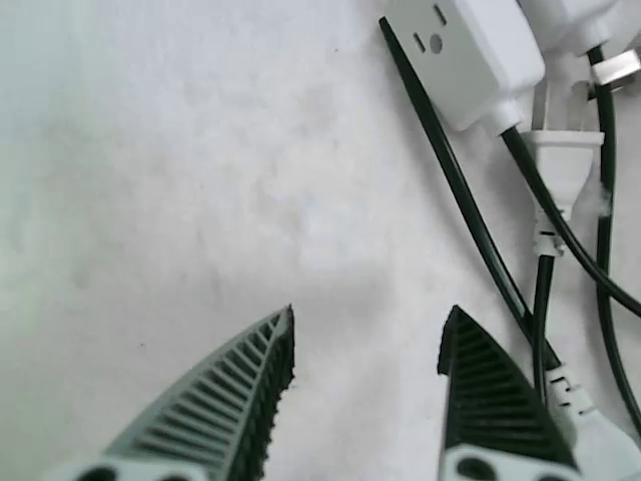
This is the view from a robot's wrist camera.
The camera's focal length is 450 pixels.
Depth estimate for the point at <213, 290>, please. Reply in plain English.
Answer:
I'd say 14.7 cm.
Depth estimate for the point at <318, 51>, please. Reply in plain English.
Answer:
I'd say 14.1 cm.
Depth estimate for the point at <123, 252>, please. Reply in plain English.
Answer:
I'd say 15.0 cm.
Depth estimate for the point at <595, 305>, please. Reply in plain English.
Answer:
I'd say 13.3 cm.
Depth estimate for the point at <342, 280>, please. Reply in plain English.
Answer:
I'd say 14.2 cm.
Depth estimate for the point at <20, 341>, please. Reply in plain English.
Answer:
I'd say 15.5 cm.
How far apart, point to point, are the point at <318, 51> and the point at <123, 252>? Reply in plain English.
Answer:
About 9.0 cm apart.
